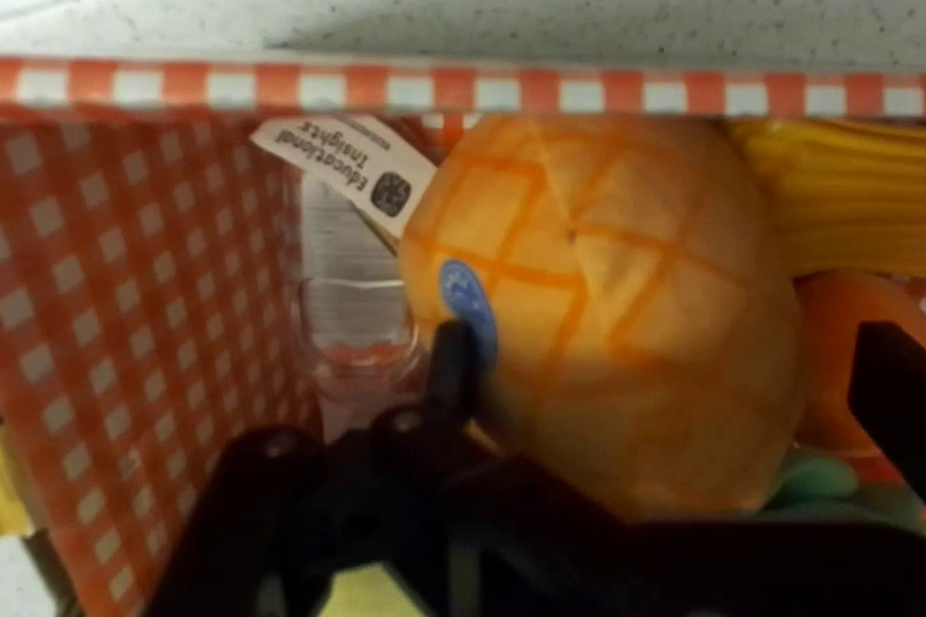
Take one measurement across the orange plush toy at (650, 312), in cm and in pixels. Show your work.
Physical size: about 8.1 cm
Opposite edges: (422, 326), (797, 304)
Size in the image = sqrt((797 - 422)^2 + (326 - 304)^2) = 376 px
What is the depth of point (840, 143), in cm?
16.2
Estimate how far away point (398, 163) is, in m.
0.187
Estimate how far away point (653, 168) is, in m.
0.141
